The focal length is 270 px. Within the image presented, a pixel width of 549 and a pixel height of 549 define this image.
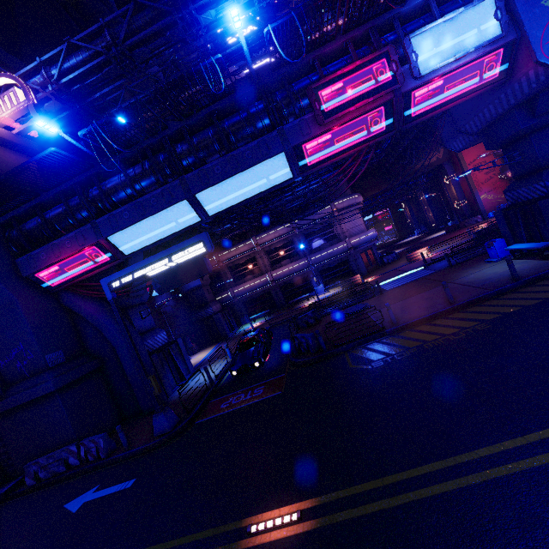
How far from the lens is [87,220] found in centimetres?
1398

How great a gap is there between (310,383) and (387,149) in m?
21.5

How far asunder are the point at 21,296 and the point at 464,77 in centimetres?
2292

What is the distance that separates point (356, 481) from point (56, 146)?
108 feet

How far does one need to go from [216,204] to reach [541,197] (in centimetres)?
1632

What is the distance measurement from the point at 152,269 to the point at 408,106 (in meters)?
13.2

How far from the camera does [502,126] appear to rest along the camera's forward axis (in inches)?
565

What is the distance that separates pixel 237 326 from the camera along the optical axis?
110 feet

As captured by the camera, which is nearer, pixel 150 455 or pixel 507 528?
pixel 507 528

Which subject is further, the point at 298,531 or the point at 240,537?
the point at 240,537

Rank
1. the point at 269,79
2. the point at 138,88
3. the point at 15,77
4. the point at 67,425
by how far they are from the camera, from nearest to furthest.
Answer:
the point at 269,79, the point at 67,425, the point at 15,77, the point at 138,88

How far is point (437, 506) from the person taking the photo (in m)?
4.70

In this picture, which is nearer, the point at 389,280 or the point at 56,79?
the point at 56,79

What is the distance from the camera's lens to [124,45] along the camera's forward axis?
1730cm

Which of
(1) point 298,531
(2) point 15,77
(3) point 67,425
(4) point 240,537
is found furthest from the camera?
(2) point 15,77

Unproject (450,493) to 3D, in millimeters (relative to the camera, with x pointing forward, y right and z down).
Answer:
(4816, 3093, 3846)

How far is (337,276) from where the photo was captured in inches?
1293

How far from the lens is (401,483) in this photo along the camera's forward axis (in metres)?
5.38

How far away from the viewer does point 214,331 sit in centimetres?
2980

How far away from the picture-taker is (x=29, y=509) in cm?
1061

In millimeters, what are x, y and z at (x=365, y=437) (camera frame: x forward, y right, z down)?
(6965, 2318, 4146)

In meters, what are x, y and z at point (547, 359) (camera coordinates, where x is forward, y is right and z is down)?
(7.00, 6.96, 2.18)

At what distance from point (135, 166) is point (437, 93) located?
14100 mm
